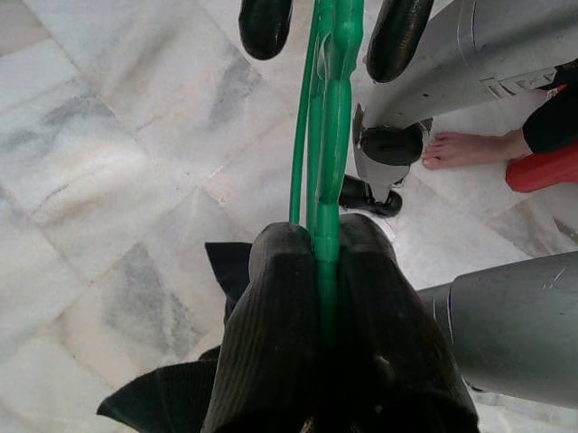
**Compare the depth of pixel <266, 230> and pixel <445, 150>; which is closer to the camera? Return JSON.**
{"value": "pixel <266, 230>"}

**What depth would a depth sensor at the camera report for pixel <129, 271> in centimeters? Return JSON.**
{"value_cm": 75.8}

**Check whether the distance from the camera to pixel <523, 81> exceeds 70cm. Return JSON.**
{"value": false}

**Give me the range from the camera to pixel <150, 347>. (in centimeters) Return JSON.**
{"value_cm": 74.1}

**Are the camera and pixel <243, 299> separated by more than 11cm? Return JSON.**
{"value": false}

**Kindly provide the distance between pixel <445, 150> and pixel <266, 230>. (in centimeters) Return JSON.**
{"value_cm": 82.2}

